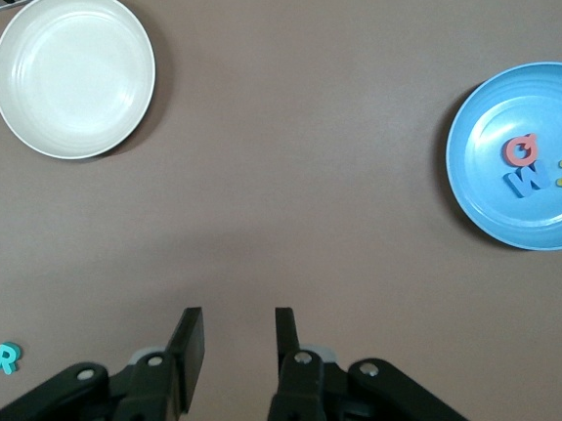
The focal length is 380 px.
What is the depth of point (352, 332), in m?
0.436
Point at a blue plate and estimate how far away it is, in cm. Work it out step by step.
Location: (525, 101)
Endpoints: (510, 69), (510, 243)
Apparent size = 243 − 69 = 174 px
Physical size ≈ 18.5 cm
Distance from the camera = focal length × physical size / apparent size = 380 × 18.5 / 174 = 40.4 cm
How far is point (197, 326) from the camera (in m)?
0.149
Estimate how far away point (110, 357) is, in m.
0.462
